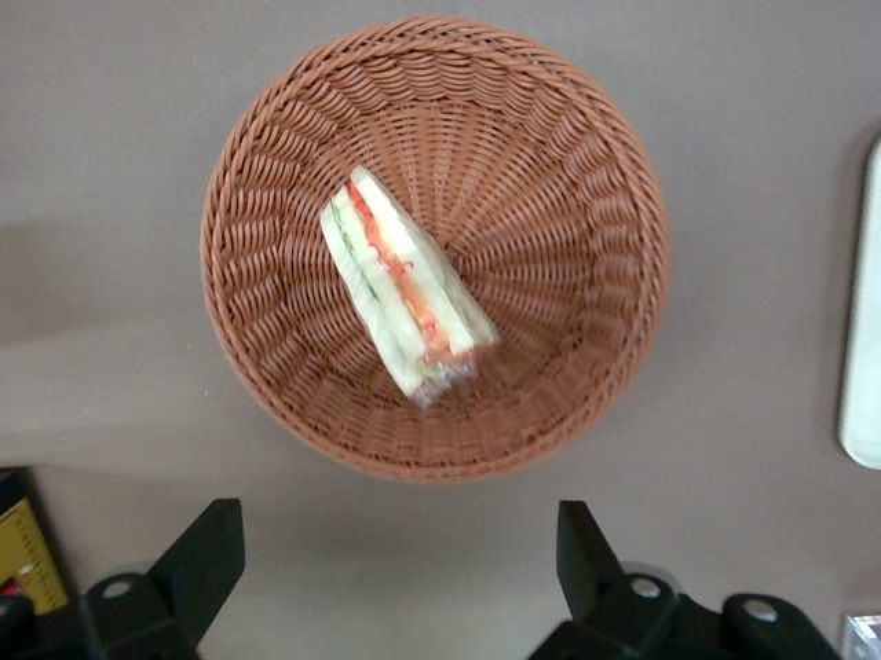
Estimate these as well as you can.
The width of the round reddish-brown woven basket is 28.7 centimeters.
